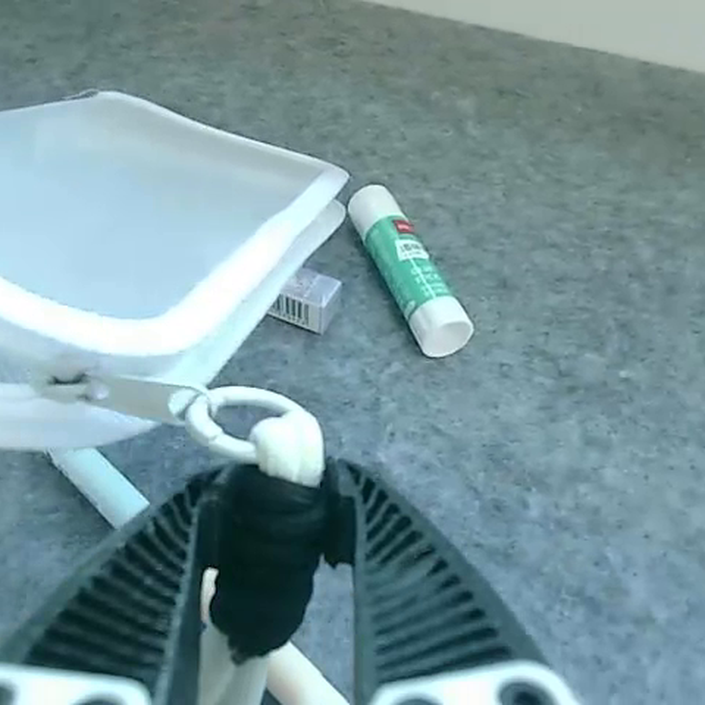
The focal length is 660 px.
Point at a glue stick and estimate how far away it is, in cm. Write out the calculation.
Location: (409, 281)
Opposite edges: (386, 283), (430, 257)
Apparent span = sqrt((430 - 386)**2 + (283 - 257)**2) = 51 px
True span ~ 1.9 cm
Depth = focal length * true span / apparent span = 660 * 1.9 / 51 = 24.6 cm
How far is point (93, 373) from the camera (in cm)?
12.9
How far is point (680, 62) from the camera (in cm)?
37.5
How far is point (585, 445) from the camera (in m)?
0.218
